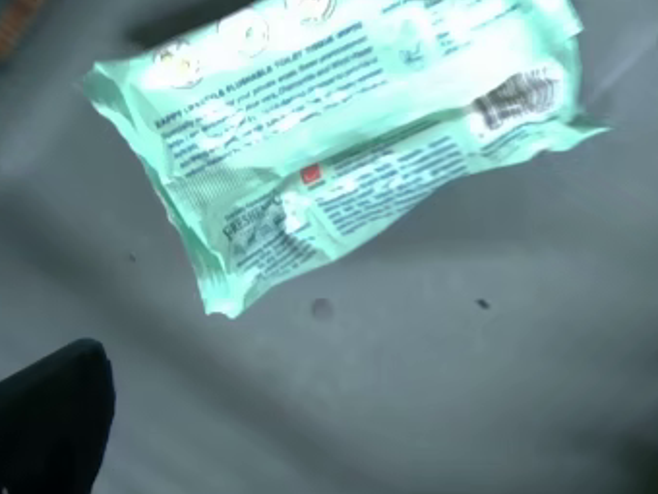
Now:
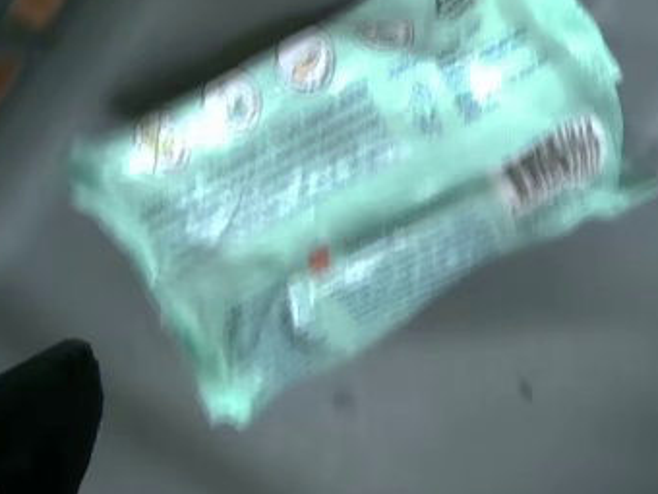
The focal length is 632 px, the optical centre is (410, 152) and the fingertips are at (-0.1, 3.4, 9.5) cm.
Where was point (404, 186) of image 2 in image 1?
[388, 110]
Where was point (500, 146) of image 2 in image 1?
[472, 79]
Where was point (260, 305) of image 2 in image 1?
[256, 209]
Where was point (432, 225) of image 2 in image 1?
[410, 146]
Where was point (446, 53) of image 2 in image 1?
out of view
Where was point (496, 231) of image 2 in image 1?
[465, 154]
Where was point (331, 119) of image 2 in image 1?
[329, 48]
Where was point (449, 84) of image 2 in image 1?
[433, 23]
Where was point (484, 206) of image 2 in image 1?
[455, 131]
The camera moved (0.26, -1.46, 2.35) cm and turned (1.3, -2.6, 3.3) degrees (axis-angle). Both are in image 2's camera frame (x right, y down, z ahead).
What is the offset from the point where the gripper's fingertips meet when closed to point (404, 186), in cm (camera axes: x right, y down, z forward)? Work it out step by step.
Match in image 1: (388, 110)
Lens distortion: small
With the camera's turn undone = (388, 110) rotated by (-1.3, 2.6, -3.3) degrees = (415, 125)
Shift in y = 125 − 186 = -61 px
Pixels from centre = 125 − 152 = -27 px
Depth = (focal length × move down − pixels from centre × move ahead) ÷ shift = (632 × (-1.46) − (-27) × 2.35) ÷ (-61) = (-922.72 − (-63.45)) ÷ (-61) = -859.27 ÷ (-61) = 14.1 cm
Right of the camera = (x − centre x) × depth ÷ focal length = (404 − 410) × 14.1 ÷ 632 = -0.1 cm
Down from the camera = (y − centre y) × depth ÷ focal length = (186 − 152) × 14.1 ÷ 632 = 0.8 cm
Offset = (right, down, depth) − fingertips = (-0.1, 0.8, 14.1) − (-0.1, 3.4, 9.5) = (0.0, -2.6, 4.6) cm
If I closed now, would that point be between the fingertips? no
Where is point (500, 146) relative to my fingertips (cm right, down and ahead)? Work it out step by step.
Match in image 1: (472, 79)
Lens distortion: small
With the camera's turn undone = (472, 79) rotated by (-1.3, 2.6, -3.3) degrees = (497, 89)
Shift in y = 89 − 146 = -57 px
Pixels from centre = 89 − 152 = -63 px
Depth = (focal length × move down − pixels from centre × move ahead) ÷ shift = (632 × (-1.46) − (-63) × 2.35) ÷ (-57) = (-922.72 − (-148.05)) ÷ (-57) = -774.67 ÷ (-57) = 13.6 cm
Right of the camera = (x − centre x) × depth ÷ focal length = (500 − 410) × 13.6 ÷ 632 = 1.9 cm
Down from the camera = (y − centre y) × depth ÷ focal length = (146 − 152) × 13.6 ÷ 632 = -0.1 cm
Offset = (right, down, depth) − fingertips = (1.9, -0.1, 13.6) − (-0.1, 3.4, 9.5) = (2.0, -3.5, 4.1) cm
If I closed now, would that point be between the fingertips? no
